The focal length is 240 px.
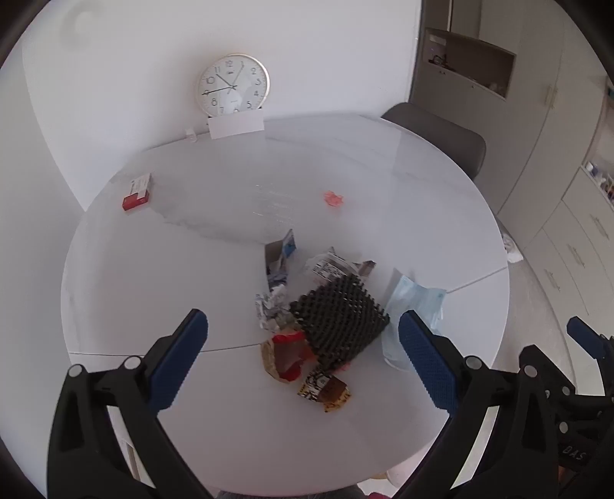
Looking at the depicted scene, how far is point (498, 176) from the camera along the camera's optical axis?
1.399m

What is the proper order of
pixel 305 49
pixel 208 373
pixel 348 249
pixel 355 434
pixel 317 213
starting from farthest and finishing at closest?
pixel 305 49
pixel 317 213
pixel 348 249
pixel 208 373
pixel 355 434

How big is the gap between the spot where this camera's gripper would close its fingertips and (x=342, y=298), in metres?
0.175

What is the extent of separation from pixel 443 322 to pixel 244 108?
2.750 feet

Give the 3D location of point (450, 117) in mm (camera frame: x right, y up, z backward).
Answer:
(1455, 1309, -1712)

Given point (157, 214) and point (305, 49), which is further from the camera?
point (305, 49)

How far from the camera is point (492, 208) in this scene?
1556 mm

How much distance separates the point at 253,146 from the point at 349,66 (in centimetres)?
50.1

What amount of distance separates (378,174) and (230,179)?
15.18 inches

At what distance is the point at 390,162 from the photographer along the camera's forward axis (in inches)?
24.46

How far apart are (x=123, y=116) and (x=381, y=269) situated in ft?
3.251

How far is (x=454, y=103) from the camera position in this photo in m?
1.574

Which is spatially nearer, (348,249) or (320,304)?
(320,304)

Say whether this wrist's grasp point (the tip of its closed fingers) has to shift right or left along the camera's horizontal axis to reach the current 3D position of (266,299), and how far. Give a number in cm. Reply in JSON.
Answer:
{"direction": "left", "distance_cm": 4.9}

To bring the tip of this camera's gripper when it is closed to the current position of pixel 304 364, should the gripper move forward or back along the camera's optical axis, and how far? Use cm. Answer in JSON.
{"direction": "forward", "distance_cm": 17.8}

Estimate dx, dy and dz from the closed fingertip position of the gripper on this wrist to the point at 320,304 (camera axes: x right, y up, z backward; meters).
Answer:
(0.021, -0.029, -0.144)

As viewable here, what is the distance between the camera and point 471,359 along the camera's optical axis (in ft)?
0.208

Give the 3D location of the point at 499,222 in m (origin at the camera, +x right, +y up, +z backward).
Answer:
(1.684, 0.242, -1.493)

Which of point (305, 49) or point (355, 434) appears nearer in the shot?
point (355, 434)

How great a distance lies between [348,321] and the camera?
0.281m

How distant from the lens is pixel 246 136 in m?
0.721

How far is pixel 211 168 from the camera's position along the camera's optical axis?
24.03 inches

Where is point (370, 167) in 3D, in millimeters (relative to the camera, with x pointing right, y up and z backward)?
(186, 224, -598)

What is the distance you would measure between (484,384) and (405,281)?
13.83 inches

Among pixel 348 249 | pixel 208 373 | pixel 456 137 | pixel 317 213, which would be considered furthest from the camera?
pixel 456 137

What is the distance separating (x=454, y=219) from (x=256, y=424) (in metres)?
0.577

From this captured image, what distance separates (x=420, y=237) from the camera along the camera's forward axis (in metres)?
0.449
